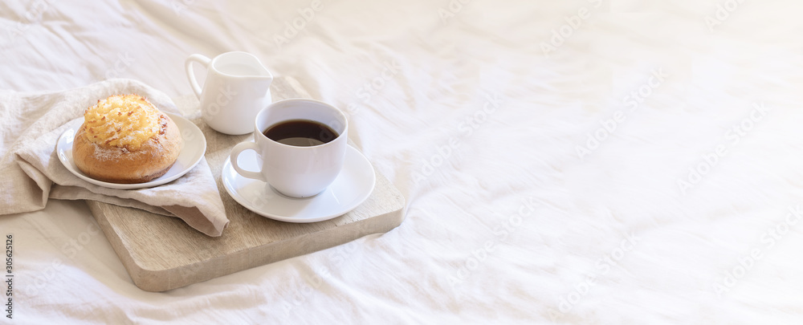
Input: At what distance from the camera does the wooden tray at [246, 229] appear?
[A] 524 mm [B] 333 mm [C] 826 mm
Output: [C] 826 mm
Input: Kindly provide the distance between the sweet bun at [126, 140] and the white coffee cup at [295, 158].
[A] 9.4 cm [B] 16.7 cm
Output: [B] 16.7 cm
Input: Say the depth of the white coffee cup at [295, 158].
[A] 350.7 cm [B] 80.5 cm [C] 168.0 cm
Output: [B] 80.5 cm
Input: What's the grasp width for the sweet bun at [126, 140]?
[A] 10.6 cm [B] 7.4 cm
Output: [A] 10.6 cm
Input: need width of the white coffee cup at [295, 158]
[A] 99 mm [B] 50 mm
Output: [A] 99 mm
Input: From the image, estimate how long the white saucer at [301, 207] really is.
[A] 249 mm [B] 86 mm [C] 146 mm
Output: [C] 146 mm
